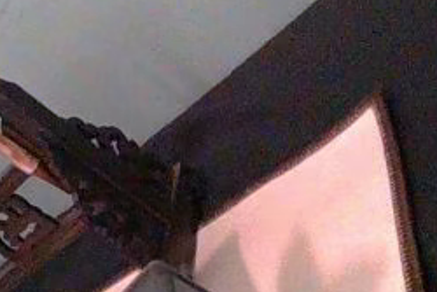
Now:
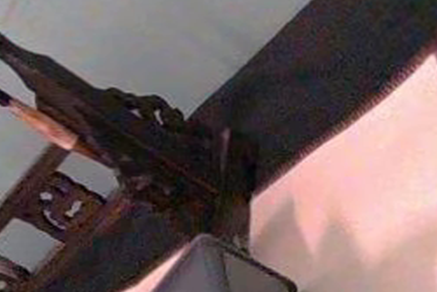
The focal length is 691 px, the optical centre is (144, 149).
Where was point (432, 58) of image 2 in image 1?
[370, 110]
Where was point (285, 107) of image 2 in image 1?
[233, 145]
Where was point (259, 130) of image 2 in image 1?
[208, 165]
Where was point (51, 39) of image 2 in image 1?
[11, 64]
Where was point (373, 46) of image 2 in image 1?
[317, 95]
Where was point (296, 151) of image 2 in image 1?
[242, 187]
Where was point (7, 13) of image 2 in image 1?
out of view
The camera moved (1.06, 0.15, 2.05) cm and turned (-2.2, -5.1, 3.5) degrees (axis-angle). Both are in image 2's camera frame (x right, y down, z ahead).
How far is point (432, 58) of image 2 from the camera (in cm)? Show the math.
Same point in image 1: (370, 110)
Lens distortion: small
With the camera's turn undone = (370, 110) rotated by (2.2, 5.1, -3.5) degrees = (437, 65)
Shift in y = 65 - 58 = 7 px, too small to triangulate
Depth: about 28.7 cm
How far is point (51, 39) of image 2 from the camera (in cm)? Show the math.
Same point in image 1: (11, 64)
Lens distortion: small
With the camera's turn undone = (11, 64) rotated by (2.2, 5.1, -3.5) degrees = (68, 45)
Shift in x = 68 - 51 = 17 px
Pixels from centre = 68 - 144 = -76 px
Depth = (focal length * move right - pixels from centre * move ahead) / shift = (691 * 1.06 - (-76) * 2.05) / 17 = (732.46 - (-155.8)) / 17 = 888.26 / 17 = 52.3 cm
